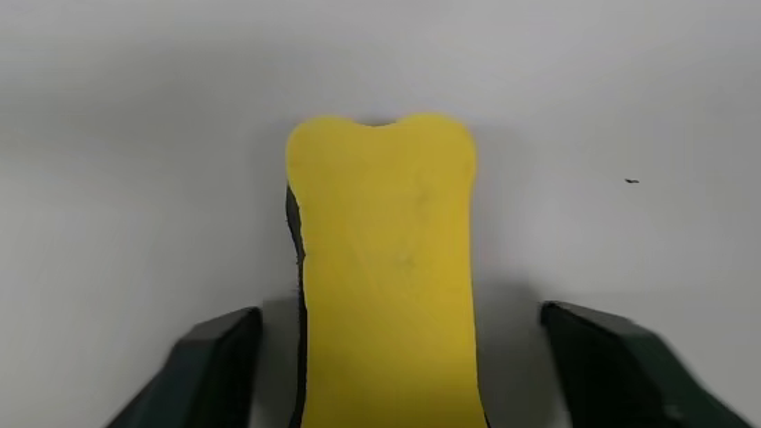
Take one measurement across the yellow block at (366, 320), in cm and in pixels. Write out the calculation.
Physical size ~ 2.7 cm
Opposite edges: (308, 323), (472, 317)
Size in pixels = sqrt((472 - 308)**2 + (323 - 317)**2) = 164 px
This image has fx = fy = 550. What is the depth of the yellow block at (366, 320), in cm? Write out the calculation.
Distance = focal length * physical size / size in pixels = 550 * 2.7 / 164 = 9.1 cm
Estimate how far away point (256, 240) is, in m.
0.115
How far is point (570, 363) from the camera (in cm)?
9.4
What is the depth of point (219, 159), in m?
0.118
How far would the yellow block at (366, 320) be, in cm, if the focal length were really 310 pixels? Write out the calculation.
Distance = focal length * physical size / size in pixels = 310 * 2.7 / 164 = 5.1 cm
